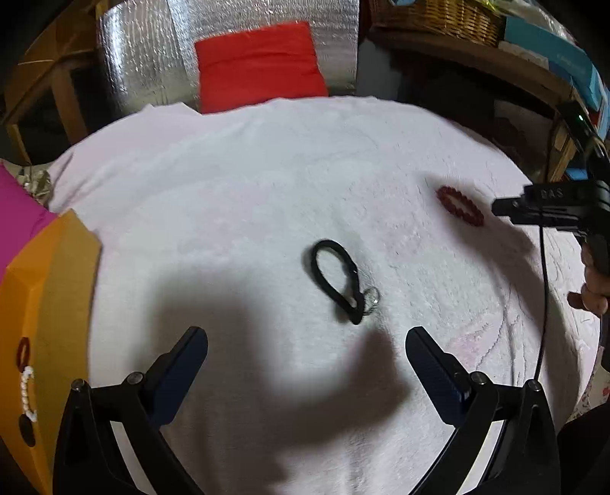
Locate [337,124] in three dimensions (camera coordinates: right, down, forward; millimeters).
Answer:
(55, -235, 351)

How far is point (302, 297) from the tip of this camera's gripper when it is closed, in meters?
0.028

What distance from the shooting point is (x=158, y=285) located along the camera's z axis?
16.9 centimetres

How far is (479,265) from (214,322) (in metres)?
0.221

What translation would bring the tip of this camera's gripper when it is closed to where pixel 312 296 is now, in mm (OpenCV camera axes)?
(6, -11, 27)

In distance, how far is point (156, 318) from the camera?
0.497 feet

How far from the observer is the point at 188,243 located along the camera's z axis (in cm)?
19.4

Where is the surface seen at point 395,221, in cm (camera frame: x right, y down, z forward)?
(8.2, -3.6, 19.8)

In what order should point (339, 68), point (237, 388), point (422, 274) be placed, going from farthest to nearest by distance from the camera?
point (339, 68), point (422, 274), point (237, 388)

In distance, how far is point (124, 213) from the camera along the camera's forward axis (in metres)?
0.234

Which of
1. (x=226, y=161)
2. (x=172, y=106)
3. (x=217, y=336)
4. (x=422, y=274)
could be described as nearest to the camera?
(x=217, y=336)

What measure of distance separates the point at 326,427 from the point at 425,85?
112.4 cm

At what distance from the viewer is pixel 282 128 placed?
0.344m

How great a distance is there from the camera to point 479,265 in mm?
166

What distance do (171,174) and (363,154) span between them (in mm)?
267

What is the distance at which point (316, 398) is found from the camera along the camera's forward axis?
117mm

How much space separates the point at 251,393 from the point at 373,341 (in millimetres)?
80

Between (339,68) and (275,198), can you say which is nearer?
(275,198)

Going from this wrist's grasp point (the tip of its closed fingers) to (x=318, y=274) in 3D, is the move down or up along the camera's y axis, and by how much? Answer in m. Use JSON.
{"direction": "up", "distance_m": 0.025}

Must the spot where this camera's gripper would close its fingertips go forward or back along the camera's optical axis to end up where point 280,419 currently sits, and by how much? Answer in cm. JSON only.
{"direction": "back", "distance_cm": 2.1}

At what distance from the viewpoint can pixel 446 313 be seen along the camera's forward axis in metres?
0.142

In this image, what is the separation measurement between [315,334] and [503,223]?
10.06 inches

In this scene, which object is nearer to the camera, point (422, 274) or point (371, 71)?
point (422, 274)

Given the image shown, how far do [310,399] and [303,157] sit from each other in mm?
258

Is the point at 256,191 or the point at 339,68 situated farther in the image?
the point at 339,68

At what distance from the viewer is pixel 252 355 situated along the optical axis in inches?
5.29

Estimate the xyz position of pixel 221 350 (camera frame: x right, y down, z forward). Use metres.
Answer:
(-0.053, 0.058, 0.136)
